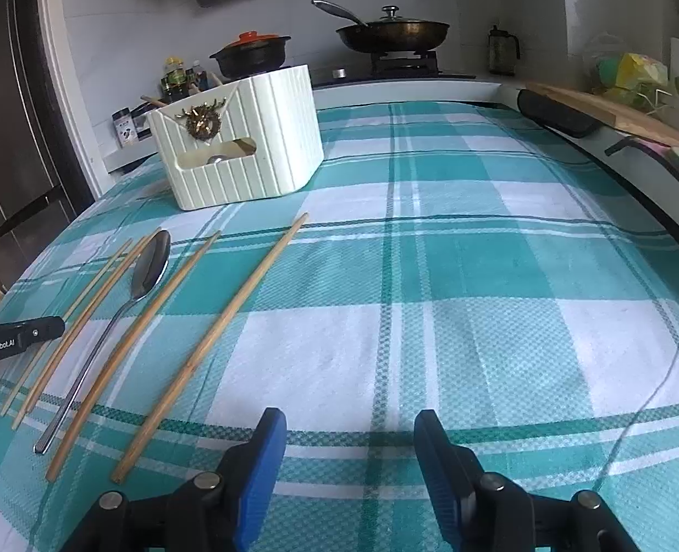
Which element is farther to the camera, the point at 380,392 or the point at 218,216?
the point at 218,216

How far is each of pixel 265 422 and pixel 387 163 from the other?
324 mm

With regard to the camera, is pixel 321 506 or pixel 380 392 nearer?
pixel 321 506

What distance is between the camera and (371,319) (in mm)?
175

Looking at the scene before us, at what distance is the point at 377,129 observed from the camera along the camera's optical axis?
0.501 meters

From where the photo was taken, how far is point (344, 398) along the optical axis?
0.454ft

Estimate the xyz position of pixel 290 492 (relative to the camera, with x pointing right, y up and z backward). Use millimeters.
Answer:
(-19, -80, -107)

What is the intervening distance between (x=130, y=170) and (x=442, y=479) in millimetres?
1029

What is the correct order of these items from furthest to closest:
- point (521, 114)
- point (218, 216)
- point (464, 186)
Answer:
point (521, 114), point (218, 216), point (464, 186)

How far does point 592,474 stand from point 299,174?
1.085 feet

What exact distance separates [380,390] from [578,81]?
3.082 feet

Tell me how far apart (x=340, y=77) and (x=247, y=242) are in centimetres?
69.4

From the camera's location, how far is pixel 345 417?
0.131 m

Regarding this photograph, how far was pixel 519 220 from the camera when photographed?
0.233 m

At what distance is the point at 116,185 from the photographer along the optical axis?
632 mm

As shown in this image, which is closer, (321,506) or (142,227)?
(321,506)

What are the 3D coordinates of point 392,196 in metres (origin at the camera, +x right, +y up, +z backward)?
(0.046, 0.071, -0.290)

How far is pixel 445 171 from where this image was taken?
324mm

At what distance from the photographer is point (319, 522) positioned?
0.317 feet

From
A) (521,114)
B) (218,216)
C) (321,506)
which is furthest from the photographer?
(521,114)

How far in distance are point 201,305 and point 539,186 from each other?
31.4 centimetres

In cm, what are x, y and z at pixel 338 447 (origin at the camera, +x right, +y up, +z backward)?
(-0.1, -6.7, -12.1)

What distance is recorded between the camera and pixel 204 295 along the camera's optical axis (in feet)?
0.712
